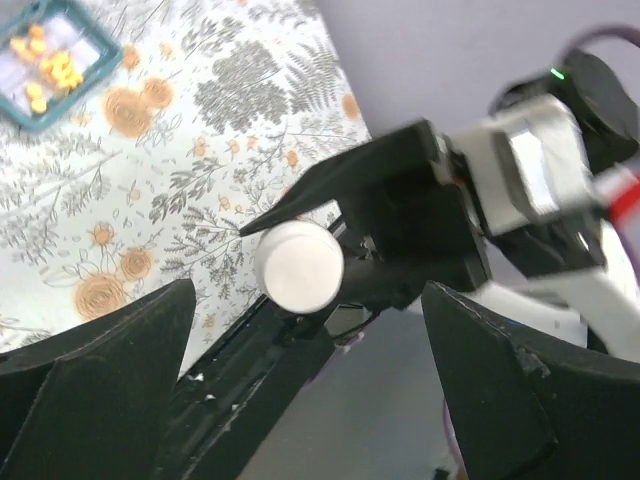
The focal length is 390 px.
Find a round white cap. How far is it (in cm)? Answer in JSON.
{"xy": [298, 260], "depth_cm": 19.6}
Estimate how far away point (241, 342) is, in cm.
43.6
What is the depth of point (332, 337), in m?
0.544
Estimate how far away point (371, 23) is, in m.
0.601
